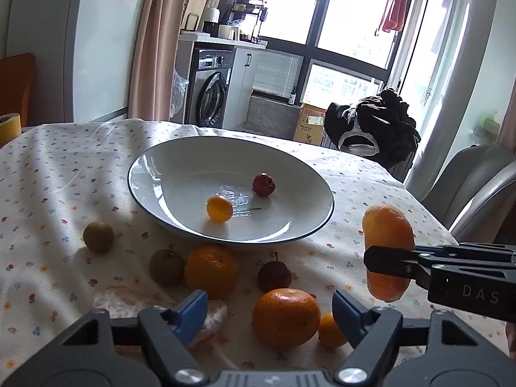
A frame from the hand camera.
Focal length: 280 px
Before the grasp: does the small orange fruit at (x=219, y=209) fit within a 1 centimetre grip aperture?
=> No.
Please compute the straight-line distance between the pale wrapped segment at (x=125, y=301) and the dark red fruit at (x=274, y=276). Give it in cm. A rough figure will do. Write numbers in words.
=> Eleven centimetres.
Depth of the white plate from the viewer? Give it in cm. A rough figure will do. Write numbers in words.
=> Thirty-one centimetres.
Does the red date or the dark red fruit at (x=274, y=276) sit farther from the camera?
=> The red date.
